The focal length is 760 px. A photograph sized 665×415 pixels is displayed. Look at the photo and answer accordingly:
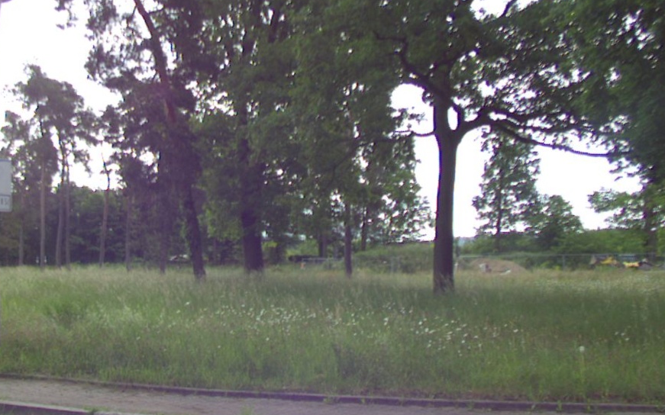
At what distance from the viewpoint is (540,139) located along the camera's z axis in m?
24.8

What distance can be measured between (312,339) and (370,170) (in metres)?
18.7

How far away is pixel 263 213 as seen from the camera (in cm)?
4050

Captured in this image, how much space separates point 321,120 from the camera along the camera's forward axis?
19.1m

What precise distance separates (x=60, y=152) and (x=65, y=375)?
6616 centimetres

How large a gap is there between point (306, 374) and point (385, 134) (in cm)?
1652

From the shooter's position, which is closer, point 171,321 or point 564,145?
point 171,321

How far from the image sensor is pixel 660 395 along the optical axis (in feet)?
27.9

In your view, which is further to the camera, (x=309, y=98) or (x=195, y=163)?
(x=195, y=163)

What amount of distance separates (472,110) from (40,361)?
58.3ft

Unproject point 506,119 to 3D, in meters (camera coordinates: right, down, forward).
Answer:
(5.19, -2.61, 25.43)

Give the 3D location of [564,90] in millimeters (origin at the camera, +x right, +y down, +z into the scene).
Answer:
(5136, -2570, 19159)

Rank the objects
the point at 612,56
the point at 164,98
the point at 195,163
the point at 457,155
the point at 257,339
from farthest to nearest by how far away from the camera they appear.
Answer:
the point at 195,163 → the point at 164,98 → the point at 457,155 → the point at 612,56 → the point at 257,339

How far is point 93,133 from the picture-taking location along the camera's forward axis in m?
70.4

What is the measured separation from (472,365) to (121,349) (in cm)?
430

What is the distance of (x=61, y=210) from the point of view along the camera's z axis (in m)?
73.1

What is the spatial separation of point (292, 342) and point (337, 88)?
11922mm

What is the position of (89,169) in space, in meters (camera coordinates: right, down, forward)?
(-24.64, -3.92, 74.97)

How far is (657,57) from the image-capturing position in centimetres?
1489

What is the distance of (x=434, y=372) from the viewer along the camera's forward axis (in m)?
9.16

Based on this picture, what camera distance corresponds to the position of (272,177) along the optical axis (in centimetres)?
4021

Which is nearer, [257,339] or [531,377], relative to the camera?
[531,377]

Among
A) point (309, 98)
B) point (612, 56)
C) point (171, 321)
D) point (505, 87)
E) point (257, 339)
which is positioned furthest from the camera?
point (505, 87)
